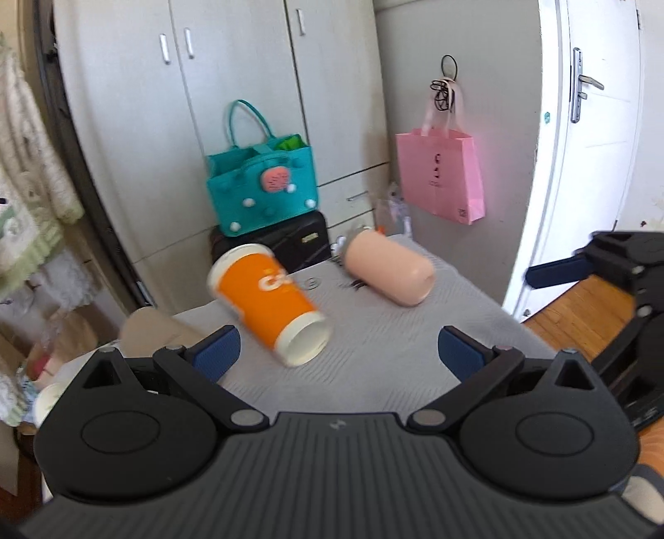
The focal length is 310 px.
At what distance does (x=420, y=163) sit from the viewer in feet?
3.116

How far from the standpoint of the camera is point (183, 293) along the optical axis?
1006 millimetres

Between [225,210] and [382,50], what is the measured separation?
2.750 feet

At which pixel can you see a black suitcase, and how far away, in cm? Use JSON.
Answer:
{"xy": [286, 245], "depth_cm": 88.4}

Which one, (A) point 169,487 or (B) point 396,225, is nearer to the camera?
(A) point 169,487

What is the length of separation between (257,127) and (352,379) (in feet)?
2.729

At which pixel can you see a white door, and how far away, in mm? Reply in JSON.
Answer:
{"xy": [589, 145], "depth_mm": 690}

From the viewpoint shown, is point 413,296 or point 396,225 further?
point 396,225

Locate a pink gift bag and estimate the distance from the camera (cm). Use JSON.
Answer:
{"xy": [442, 178], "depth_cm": 89.2}

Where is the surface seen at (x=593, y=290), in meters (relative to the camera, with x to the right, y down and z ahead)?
(1.264, 0.168, 1.117)

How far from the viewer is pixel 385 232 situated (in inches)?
51.25

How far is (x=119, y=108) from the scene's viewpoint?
636 millimetres

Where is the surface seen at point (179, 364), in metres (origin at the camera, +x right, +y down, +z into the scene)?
(-0.048, 0.033, 0.083)

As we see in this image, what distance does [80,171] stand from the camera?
0.674m

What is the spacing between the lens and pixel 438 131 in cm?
86.0

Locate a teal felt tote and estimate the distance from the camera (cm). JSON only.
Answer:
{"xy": [262, 195], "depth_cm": 80.0}

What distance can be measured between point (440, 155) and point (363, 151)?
1.192ft

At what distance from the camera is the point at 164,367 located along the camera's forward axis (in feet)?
0.257

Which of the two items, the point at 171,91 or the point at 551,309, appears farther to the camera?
the point at 551,309

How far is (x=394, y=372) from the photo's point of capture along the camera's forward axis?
287 millimetres

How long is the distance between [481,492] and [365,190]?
1.247 metres
